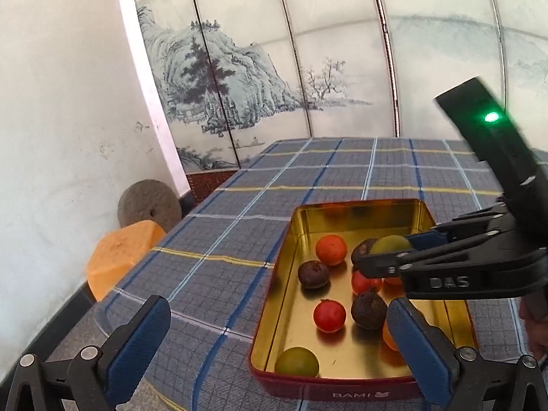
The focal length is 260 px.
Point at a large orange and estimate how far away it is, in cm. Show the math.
Pixel: (331, 247)
Opposite edges: (318, 259), (344, 241)
Span in pixels = √((344 - 318)² + (259 - 241)²) = 32 px
Real span ≈ 3.7 cm
Distance from the camera = focal length · real span / span in pixels = 260 · 3.7 / 32 = 30.1 cm
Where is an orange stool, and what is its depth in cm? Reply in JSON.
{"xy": [123, 247], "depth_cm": 79.4}
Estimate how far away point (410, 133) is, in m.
0.924
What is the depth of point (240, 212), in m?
0.477
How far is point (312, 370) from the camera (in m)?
0.179
